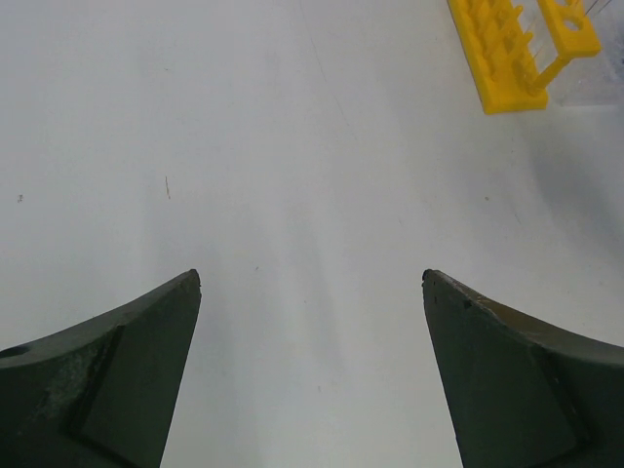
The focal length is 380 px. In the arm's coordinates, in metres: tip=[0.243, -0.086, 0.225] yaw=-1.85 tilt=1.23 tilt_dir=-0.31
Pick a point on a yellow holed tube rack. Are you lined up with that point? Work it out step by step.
Yellow holed tube rack: pixel (510, 82)
Spot straight below the gripper: (295, 334)
Error right in the image ≈ 0.248 m
Error up in the image ≈ 0.285 m
Image right, in the arm's axes = (cos(yaw), sin(yaw)) = (cos(-1.85), sin(-1.85)) = (-0.276, -0.961)
Image up, in the arm's axes = (-sin(yaw), cos(yaw)) = (0.961, -0.276)
Move = error right × image right + error up × image up = 0.248 × (-0.276, -0.961) + 0.285 × (0.961, -0.276) = (0.205, -0.317) m
Target = tip + move = (0.243, -0.086) + (0.205, -0.317) = (0.448, -0.403) m
Length of the move = √(0.205² + (-0.317)²) = 0.378 m
Lined up (within 0.02 m)? 0.378 ≥ 0.02, so no
